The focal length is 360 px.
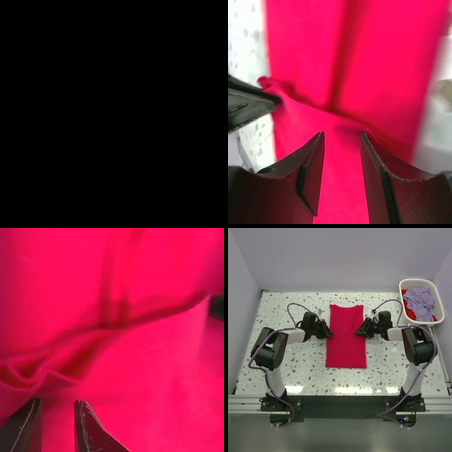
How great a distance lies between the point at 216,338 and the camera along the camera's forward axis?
269 mm

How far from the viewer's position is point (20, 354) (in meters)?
0.150

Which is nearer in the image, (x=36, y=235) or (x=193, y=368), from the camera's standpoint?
(x=36, y=235)

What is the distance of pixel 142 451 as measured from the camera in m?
0.220

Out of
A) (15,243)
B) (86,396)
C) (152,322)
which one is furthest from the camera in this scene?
(152,322)

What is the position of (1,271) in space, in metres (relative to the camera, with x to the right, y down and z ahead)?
(-0.043, -0.027, 0.138)

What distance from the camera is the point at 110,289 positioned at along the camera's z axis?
183mm

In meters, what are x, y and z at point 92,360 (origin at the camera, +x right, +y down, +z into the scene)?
(-0.009, 0.009, 0.167)

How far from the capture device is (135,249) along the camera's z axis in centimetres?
19.2

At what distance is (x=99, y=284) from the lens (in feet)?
0.584

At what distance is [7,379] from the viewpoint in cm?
14.2

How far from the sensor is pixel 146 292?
0.669 feet

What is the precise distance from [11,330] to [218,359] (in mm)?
181

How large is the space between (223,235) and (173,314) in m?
0.075

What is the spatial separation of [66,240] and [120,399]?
0.085m

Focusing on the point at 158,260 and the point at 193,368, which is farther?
the point at 193,368

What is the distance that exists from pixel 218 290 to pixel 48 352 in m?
0.149

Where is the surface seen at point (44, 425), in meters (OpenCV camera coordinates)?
(-0.030, 0.039, 0.159)

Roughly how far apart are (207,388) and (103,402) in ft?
0.397

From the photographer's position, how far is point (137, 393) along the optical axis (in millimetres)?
197

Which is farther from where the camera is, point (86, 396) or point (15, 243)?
point (86, 396)

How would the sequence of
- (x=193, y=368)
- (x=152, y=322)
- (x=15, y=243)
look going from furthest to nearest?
(x=193, y=368) → (x=152, y=322) → (x=15, y=243)
